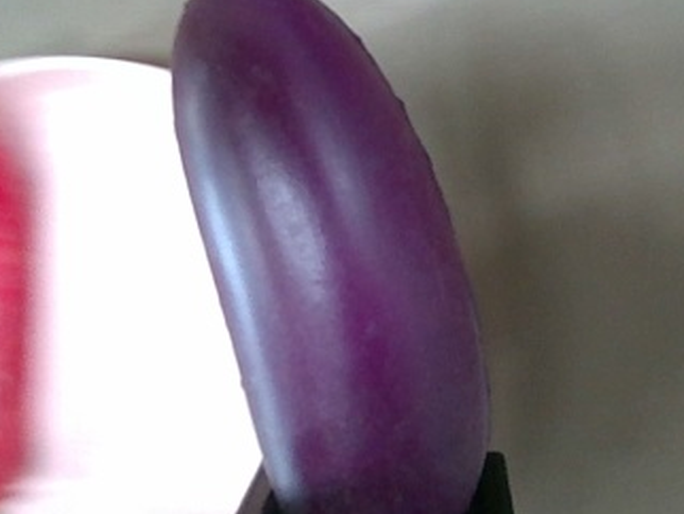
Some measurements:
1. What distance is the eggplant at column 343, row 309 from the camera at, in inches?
around 4.6 in
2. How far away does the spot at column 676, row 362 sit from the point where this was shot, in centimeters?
around 23.6 cm
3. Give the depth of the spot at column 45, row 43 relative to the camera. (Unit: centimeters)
around 24.9 cm
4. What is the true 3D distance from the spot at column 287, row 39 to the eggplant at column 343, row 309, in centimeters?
around 3.9 cm
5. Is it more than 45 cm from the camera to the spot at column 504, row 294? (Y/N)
N
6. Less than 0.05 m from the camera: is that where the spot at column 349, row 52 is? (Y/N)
N
